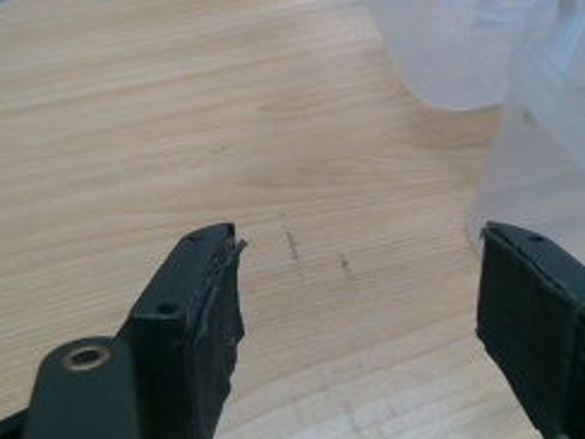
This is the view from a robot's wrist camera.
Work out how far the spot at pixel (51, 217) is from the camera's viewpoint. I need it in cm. 26.5 cm
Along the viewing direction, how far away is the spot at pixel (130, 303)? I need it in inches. 9.2 in
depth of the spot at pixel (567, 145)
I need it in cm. 16.1 cm
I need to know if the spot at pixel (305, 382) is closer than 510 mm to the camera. yes
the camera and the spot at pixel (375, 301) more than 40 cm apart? no
